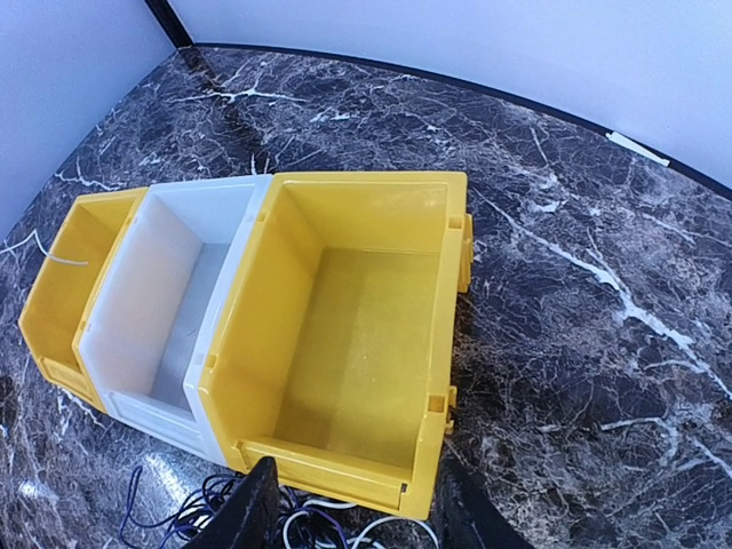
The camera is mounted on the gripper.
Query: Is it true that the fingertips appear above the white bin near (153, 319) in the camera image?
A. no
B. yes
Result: A
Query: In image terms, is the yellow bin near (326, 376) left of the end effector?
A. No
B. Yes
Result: B
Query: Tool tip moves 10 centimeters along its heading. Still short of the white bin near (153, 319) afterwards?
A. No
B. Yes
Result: B
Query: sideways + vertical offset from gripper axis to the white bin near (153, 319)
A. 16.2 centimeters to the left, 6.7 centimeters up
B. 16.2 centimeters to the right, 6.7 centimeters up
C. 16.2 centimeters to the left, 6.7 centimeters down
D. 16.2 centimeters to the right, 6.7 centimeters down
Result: C
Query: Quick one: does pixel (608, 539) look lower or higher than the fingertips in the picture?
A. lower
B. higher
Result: A
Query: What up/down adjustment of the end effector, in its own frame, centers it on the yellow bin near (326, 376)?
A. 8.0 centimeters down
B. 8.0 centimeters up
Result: A
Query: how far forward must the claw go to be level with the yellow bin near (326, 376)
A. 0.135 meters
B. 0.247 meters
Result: A
